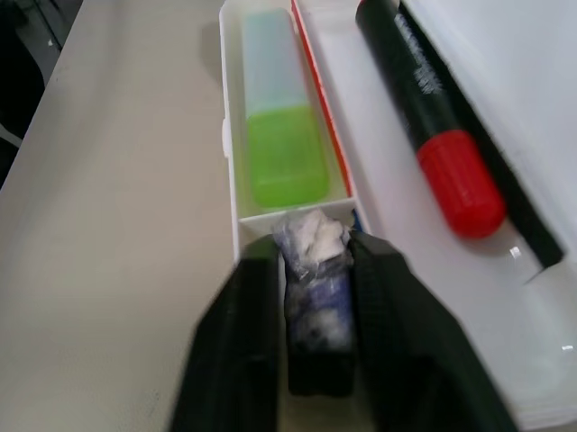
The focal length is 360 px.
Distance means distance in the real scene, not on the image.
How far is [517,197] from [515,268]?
2.1 cm

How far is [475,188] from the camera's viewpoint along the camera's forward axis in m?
0.101

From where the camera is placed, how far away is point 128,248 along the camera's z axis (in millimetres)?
131

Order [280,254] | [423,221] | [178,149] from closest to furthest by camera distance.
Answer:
1. [280,254]
2. [423,221]
3. [178,149]

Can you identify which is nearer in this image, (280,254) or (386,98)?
(280,254)

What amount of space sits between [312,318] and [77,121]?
0.158m

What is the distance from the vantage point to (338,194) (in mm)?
114

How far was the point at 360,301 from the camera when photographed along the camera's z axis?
0.258 feet

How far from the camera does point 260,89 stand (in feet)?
0.431

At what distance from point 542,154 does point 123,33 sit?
21.6 cm

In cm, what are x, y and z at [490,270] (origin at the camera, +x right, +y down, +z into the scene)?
(6.2, 1.7, 10.5)

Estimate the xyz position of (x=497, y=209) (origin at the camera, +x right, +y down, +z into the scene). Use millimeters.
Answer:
(60, -1, 100)

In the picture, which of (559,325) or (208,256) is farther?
(208,256)

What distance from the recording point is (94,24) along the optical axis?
216 mm

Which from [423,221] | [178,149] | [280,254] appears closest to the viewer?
[280,254]

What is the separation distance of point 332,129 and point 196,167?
0.057m

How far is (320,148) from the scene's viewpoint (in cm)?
11.6

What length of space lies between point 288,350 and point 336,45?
0.461 ft

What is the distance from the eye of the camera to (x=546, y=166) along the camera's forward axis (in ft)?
0.342

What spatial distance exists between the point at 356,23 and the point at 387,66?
4.3 centimetres

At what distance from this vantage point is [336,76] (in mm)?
155

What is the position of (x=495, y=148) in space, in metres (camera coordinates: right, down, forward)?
(0.065, -0.020, 0.108)

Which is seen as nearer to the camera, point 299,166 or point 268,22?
point 299,166
